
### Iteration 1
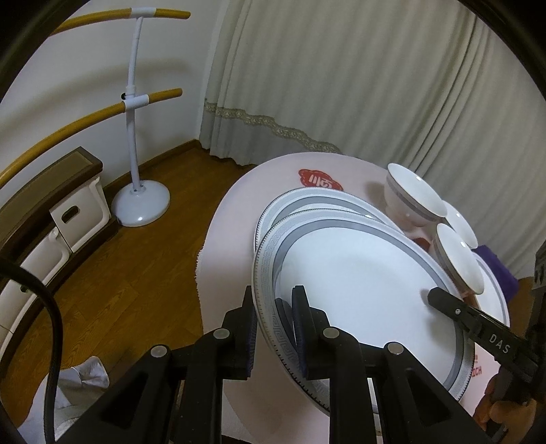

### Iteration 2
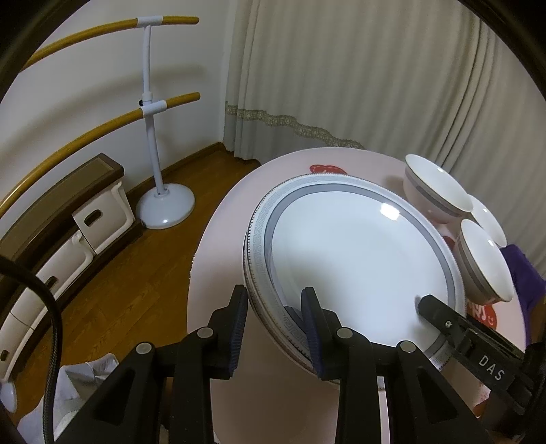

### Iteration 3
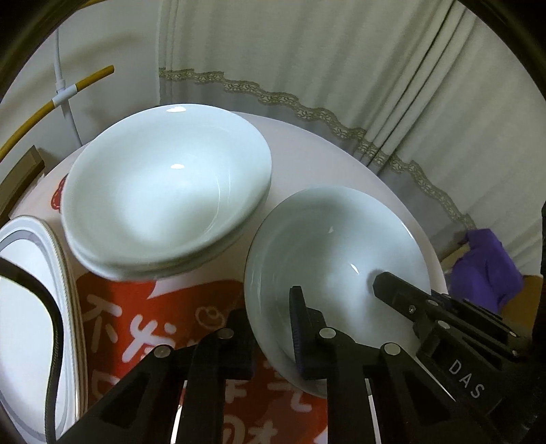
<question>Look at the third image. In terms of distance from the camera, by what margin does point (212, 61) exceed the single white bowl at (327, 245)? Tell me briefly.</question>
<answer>My estimate is 64.9 cm.</answer>
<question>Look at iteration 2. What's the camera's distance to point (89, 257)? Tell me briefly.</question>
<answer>Roughly 75.0 cm from the viewpoint.</answer>
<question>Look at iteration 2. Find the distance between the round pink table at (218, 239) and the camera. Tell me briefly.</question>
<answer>Roughly 21.5 cm.</answer>
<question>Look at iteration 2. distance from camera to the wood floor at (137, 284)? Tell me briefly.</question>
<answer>84.1 cm.</answer>
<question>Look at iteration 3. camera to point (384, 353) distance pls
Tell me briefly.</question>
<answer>Depth: 6.9 cm.</answer>
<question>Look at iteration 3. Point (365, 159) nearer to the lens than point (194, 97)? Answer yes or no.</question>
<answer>yes</answer>
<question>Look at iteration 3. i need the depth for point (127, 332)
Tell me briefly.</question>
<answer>It's about 13.7 cm away.</answer>
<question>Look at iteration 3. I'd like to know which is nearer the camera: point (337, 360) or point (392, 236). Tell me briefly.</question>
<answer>The closer one is point (337, 360).</answer>
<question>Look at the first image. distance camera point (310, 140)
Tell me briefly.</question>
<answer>About 122.7 cm from the camera.</answer>
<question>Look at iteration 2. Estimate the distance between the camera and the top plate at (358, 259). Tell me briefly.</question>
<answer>Estimated at 18.5 cm.</answer>
